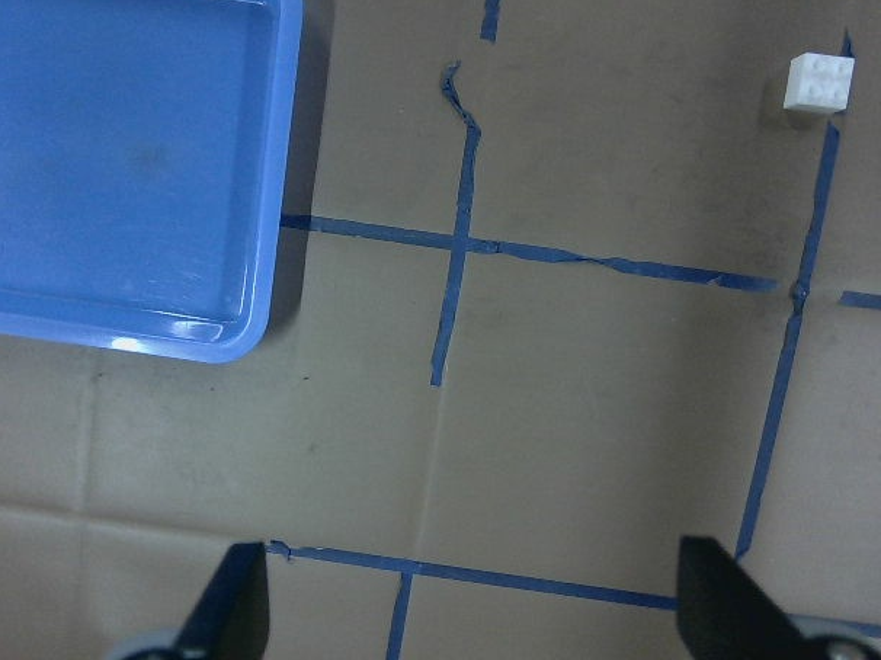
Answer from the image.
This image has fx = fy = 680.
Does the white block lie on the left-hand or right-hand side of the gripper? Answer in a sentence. That's right.
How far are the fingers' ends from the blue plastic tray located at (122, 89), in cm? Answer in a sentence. I'd put it at 42.0 cm.
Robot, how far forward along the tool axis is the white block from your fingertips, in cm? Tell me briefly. The white block: 29.0 cm.
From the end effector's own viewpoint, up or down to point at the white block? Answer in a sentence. Head up to aim at the white block.
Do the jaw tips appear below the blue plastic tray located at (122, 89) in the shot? Yes.
